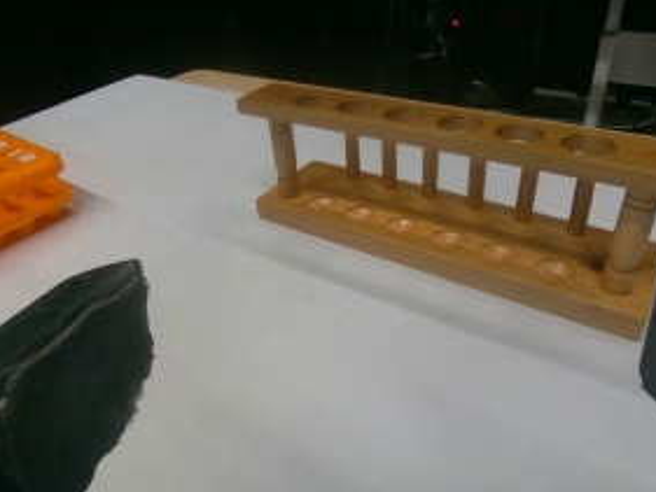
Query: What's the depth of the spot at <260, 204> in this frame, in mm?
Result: Depth: 348 mm.
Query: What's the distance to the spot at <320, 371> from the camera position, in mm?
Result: Maybe 239 mm.
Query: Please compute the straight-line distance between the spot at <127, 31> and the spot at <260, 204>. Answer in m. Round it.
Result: Looks like 1.22 m.
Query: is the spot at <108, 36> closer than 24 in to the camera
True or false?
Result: false
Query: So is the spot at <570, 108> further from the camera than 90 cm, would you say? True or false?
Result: true
